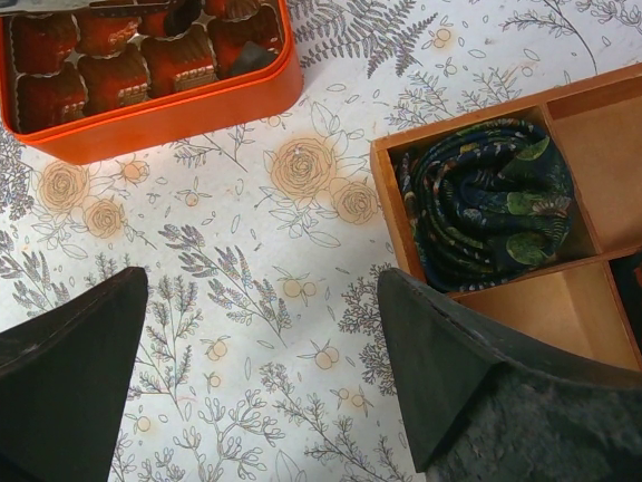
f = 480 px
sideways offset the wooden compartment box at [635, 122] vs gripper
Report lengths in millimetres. Right 219 mm
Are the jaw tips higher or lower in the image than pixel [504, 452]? Higher
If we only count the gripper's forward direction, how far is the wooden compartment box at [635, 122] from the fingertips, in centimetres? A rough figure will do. 14 cm
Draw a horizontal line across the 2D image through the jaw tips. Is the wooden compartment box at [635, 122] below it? No
